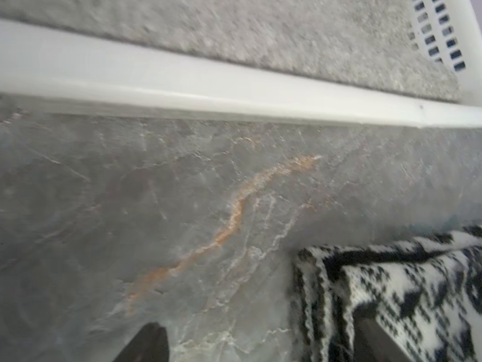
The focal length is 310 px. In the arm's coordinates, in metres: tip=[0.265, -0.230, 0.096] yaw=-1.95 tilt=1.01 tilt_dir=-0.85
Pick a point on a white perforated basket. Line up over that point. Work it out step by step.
White perforated basket: at (70, 64)
Where the gripper would land: (161, 322)
Offset right in the image ≈ -0.063 m
Offset up in the image ≈ 0.052 m
Image right, in the arm's axes = (cos(yaw), sin(yaw)) = (cos(-1.95), sin(-1.95)) = (-0.370, -0.929)
Image up, in the arm's axes = (-sin(yaw), cos(yaw)) = (0.929, -0.370)
Move = offset right × image right + offset up × image up = -0.063 × (-0.370, -0.929) + 0.052 × (0.929, -0.370) = (0.072, 0.039) m
Target = tip + move = (0.265, -0.230) + (0.072, 0.039) = (0.337, -0.191) m
Length of the move = √(0.072² + 0.039²) = 0.082 m
Lined up already (within 0.02 m)? 0.082 ≥ 0.02, so no
